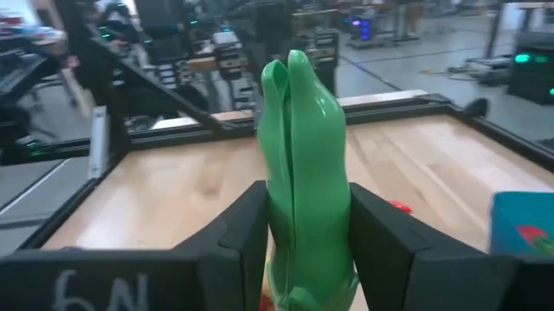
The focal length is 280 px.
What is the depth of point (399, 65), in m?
4.015
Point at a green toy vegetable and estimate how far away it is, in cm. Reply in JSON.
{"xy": [302, 164], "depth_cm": 8.6}
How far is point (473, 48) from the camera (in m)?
3.858
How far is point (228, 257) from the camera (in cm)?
5.7
